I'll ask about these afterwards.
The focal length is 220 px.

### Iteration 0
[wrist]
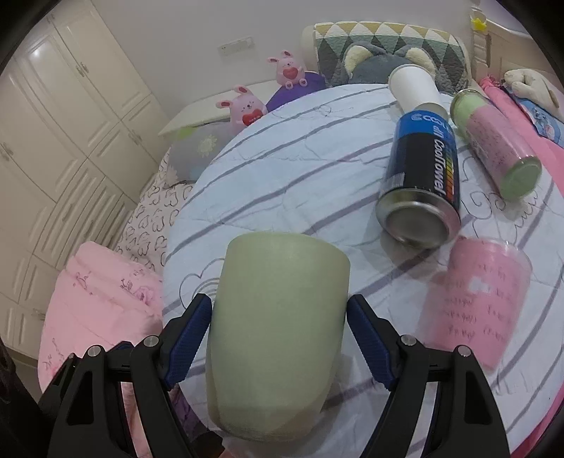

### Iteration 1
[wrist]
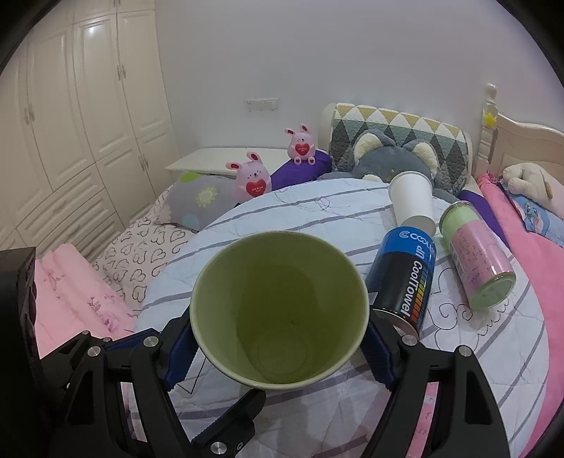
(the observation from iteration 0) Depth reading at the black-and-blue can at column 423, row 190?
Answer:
Seen from the camera, the black-and-blue can at column 423, row 190 lies at a depth of 10.6 centimeters.
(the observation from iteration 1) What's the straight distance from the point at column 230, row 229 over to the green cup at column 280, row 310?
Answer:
The point at column 230, row 229 and the green cup at column 280, row 310 are 18.5 centimeters apart.
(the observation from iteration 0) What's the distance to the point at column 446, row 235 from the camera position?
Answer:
From where the picture was taken, the point at column 446, row 235 is about 11.2 centimeters away.
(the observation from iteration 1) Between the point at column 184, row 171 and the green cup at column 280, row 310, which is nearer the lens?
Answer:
Out of the green cup at column 280, row 310 and the point at column 184, row 171, closest to the camera is the green cup at column 280, row 310.
